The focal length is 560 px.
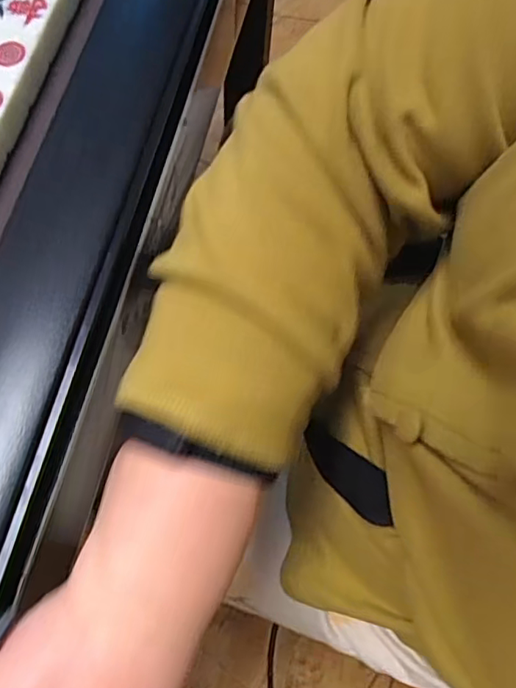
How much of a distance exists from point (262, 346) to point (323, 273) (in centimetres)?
3.8

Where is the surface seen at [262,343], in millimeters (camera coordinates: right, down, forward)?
(1, 0, 214)

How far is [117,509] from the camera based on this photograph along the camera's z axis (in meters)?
0.214

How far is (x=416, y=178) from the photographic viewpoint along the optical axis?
0.700ft

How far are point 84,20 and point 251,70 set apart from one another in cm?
52.0

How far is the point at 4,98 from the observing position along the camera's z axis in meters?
0.306

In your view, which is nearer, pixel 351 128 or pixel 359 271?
pixel 351 128

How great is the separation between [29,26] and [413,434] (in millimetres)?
317

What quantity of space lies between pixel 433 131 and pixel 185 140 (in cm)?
46.3

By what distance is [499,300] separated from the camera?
0.194 metres

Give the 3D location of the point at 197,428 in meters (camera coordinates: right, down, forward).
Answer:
(-0.023, 0.031, 0.205)

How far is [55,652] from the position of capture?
0.201m

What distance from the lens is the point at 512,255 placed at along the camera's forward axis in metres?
0.189

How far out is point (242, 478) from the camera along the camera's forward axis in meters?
0.217

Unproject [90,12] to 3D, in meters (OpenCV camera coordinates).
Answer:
(-0.120, -0.234, 0.385)

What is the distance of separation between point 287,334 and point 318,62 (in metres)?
0.104

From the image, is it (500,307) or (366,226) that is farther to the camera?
(366,226)

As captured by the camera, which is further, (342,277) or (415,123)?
(342,277)

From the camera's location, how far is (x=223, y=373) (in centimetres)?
21.1

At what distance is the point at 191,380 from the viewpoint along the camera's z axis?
0.687 ft

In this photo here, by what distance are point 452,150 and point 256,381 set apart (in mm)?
108
